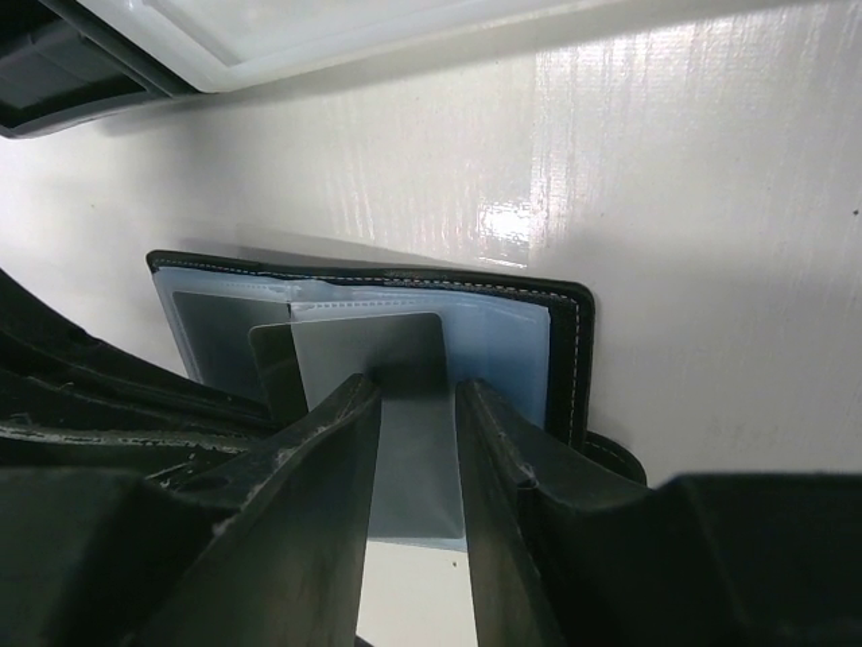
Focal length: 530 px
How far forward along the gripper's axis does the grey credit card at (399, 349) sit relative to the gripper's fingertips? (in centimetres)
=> 1.1 centimetres
